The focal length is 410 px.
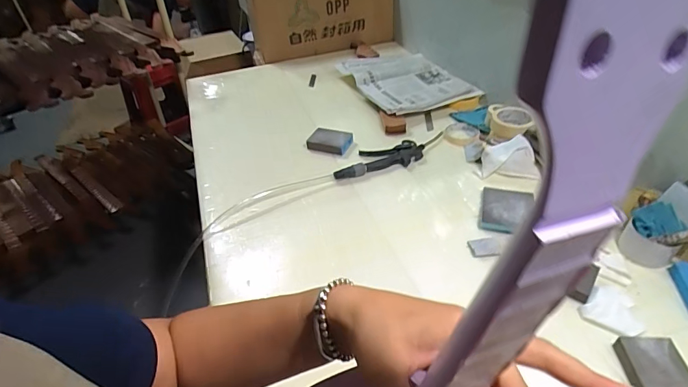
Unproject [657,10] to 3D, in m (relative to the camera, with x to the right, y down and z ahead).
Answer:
(0.079, -0.046, 0.103)

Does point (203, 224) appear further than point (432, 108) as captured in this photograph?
No

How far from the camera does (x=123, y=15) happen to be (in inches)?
90.12

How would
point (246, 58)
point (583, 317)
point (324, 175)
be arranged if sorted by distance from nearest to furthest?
point (583, 317), point (324, 175), point (246, 58)

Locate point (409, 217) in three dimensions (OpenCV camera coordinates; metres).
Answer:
(0.137, 0.051, 0.862)

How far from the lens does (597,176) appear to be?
12.2 cm

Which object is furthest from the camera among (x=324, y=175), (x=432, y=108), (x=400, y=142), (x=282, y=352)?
(x=432, y=108)

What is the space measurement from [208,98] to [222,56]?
78.9 centimetres

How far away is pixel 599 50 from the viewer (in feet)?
0.327

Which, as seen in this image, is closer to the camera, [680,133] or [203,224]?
[680,133]

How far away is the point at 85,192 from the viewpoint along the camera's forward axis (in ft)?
6.048

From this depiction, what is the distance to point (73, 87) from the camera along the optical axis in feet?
4.710

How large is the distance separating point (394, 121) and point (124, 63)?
1165 millimetres

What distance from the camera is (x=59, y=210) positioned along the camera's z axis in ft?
5.837

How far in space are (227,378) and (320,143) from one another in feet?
2.497

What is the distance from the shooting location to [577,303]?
638mm

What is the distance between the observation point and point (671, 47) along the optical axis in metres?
0.110

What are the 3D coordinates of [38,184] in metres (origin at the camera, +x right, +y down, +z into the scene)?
(-1.417, -0.044, 1.901)

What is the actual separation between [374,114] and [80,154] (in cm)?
172.0

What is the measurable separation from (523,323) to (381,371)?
0.270ft

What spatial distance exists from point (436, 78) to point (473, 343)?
1152 mm

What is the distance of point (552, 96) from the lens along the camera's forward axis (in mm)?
104

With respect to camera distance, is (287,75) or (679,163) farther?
(287,75)
